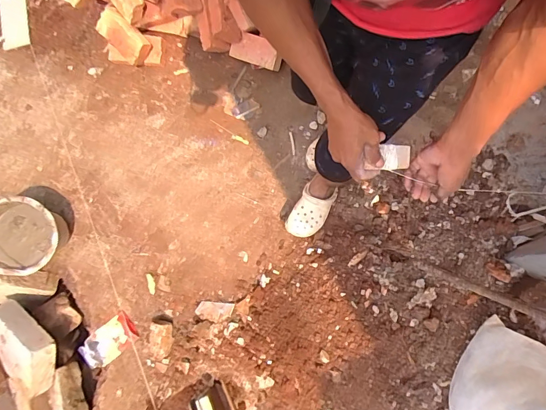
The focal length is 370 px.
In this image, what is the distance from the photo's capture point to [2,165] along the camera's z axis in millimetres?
1408

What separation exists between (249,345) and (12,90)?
3.801 ft

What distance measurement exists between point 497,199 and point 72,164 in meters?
1.444

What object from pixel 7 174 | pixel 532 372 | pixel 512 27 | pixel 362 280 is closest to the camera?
pixel 512 27

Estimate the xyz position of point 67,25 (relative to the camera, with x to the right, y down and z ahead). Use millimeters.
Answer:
(-702, -628, 1385)

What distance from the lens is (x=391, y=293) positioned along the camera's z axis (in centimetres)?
106.5

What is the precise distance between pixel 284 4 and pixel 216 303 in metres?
0.995

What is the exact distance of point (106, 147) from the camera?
4.492 feet

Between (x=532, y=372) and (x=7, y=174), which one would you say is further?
(x=7, y=174)

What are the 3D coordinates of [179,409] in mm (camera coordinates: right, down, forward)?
(-303, 690, 1342)

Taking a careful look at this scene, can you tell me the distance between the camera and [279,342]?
3.707 ft

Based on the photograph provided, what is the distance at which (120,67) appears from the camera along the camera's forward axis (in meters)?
1.373

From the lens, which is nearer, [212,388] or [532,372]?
[532,372]

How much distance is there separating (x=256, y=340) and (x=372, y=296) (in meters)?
0.383

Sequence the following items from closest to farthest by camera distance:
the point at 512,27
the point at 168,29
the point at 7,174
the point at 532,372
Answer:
the point at 512,27 < the point at 532,372 < the point at 168,29 < the point at 7,174

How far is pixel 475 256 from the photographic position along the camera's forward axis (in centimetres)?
106.6

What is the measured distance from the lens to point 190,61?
1.356 m

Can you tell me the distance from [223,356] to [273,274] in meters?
0.298

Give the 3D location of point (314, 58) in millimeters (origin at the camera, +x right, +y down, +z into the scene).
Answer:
(57, -194, 485)

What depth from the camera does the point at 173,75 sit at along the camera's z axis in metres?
1.369

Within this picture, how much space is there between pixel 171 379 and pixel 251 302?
0.394 m

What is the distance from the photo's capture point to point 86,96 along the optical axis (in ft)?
4.470

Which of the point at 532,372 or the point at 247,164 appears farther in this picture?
the point at 247,164
